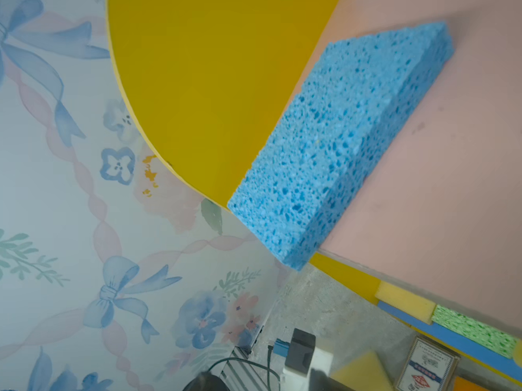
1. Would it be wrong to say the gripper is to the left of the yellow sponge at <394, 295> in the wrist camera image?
no
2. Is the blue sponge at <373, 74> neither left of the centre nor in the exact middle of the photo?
yes
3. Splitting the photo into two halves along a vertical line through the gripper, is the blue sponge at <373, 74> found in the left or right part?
right
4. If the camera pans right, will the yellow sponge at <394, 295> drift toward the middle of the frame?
yes
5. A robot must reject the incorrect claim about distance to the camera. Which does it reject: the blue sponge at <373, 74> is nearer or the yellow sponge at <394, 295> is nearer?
the yellow sponge is nearer
